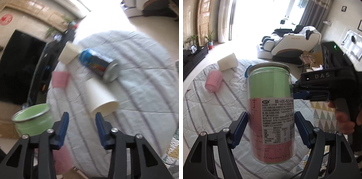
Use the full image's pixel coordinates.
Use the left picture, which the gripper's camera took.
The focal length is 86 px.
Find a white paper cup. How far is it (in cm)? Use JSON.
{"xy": [101, 99], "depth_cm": 17.0}
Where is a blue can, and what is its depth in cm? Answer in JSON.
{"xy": [97, 63], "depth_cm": 19.8}
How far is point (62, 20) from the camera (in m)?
1.620
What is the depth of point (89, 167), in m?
0.205
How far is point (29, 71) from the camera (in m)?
1.463
